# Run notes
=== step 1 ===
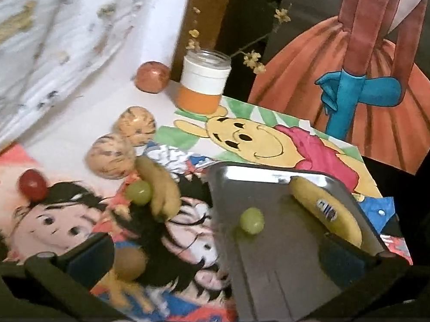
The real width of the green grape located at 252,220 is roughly 2.8 centimeters.
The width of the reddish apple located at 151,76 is 6.5 centimeters.
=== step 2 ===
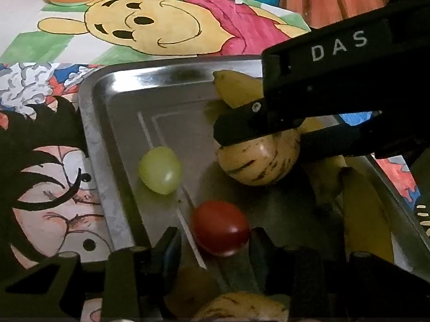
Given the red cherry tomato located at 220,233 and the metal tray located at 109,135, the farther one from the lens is the metal tray.
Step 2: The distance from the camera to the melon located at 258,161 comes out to 17.4 centimeters.
